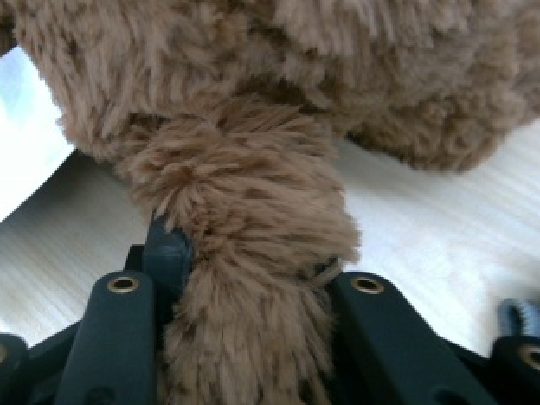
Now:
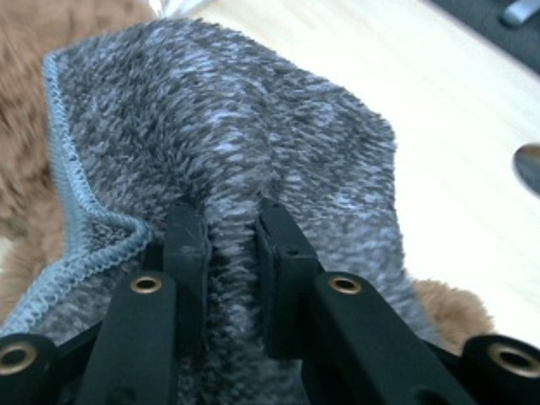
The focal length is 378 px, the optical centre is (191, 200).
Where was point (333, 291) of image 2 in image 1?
on the gripper
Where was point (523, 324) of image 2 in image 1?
out of view
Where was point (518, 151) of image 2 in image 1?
out of view
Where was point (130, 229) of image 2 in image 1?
out of view
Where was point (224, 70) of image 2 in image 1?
out of view
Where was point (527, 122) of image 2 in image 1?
out of view
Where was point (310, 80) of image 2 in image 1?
out of view
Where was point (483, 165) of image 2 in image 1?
out of view
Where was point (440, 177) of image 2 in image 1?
out of view
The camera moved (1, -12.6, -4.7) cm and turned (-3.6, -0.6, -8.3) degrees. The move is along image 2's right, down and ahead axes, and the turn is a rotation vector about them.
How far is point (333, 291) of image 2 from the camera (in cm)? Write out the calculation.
In image 1: it moves with the camera, so can't triangulate
Depth ≈ 6.9 cm
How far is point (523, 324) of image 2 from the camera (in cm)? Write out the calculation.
In image 1: out of view, so can't triangulate
Depth ≈ 23.6 cm
